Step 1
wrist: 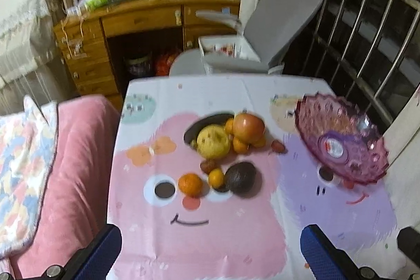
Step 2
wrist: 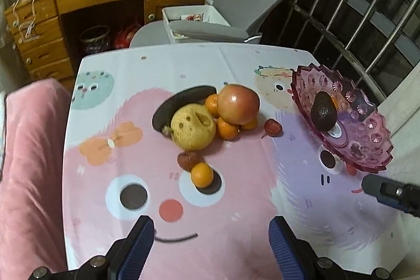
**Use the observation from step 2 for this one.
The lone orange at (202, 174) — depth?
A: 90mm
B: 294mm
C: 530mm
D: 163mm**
B

